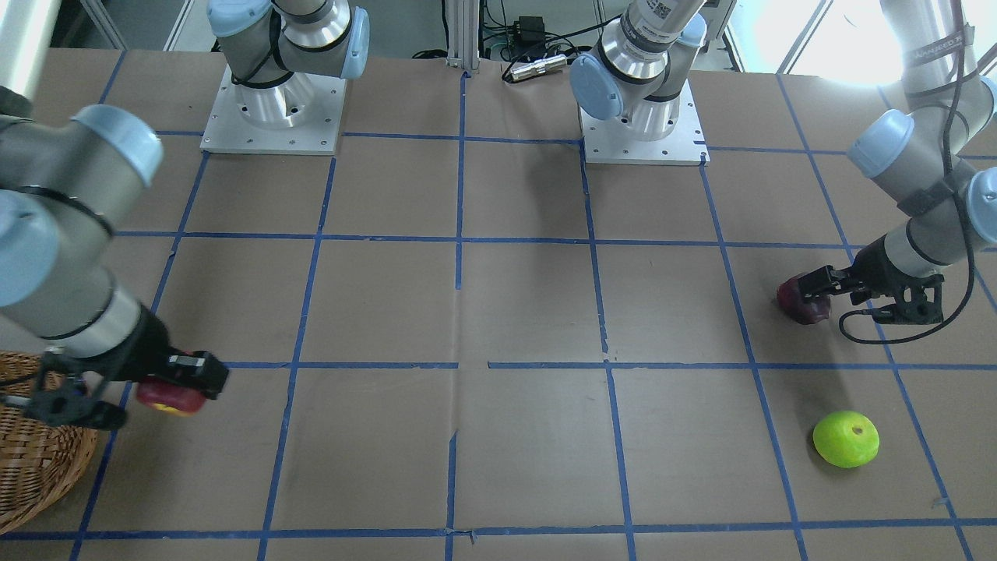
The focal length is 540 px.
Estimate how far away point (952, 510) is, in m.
0.777
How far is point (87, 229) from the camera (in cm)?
44.4
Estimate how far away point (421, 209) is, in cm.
99.8
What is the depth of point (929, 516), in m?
0.773
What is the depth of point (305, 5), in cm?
79.6
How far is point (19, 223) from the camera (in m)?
0.391
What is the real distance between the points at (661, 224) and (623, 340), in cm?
25.2
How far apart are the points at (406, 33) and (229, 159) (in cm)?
149.4
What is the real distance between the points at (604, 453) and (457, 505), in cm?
22.3
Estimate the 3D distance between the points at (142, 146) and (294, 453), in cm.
46.3
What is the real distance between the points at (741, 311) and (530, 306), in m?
0.362
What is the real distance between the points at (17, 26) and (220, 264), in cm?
47.6
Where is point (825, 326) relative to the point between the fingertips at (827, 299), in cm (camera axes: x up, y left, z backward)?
-4.6, -1.2, -2.6
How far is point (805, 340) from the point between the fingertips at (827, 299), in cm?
7.6
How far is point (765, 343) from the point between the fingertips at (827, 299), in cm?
11.8
